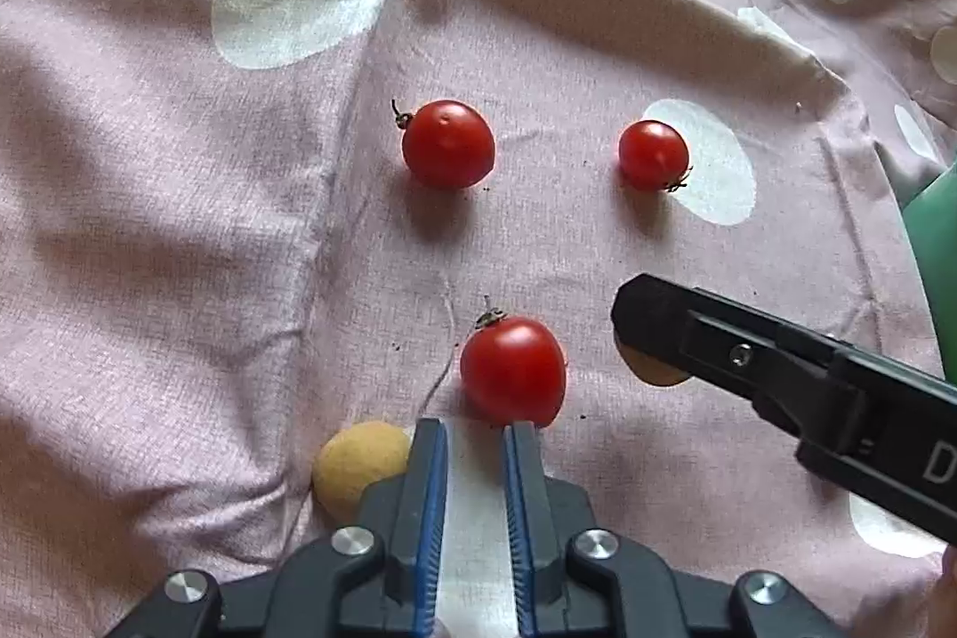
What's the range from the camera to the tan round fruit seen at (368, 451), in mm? 120
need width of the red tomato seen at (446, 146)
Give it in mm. 29
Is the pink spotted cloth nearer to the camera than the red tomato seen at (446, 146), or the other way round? pink spotted cloth
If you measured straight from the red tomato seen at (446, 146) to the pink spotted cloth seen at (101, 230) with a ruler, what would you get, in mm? 104
